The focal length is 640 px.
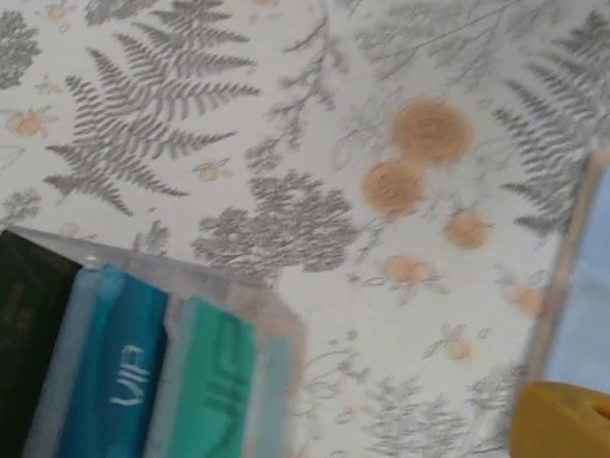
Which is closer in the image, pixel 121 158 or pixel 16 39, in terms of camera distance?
pixel 121 158

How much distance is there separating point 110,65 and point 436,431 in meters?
0.245

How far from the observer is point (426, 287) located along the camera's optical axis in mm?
299

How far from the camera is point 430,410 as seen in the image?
10.84 inches

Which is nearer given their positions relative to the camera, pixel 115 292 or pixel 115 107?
pixel 115 292

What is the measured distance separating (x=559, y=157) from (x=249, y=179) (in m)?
0.158

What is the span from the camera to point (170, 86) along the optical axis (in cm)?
33.6

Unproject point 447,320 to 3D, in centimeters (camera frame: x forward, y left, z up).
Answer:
(29.3, -6.2, -4.0)

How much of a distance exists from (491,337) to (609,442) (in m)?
0.220

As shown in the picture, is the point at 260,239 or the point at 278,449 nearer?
the point at 278,449

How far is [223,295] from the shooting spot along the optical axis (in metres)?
0.283

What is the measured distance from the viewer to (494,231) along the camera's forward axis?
1.030 ft

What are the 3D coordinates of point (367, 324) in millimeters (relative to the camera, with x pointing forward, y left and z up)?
(289, -27, -42)

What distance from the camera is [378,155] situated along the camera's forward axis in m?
0.327

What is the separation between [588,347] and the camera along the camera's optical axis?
0.937 feet

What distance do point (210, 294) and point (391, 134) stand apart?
13.5cm

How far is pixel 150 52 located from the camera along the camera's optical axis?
1.131 ft

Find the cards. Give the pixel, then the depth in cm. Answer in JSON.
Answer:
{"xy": [120, 416], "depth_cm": 21.8}
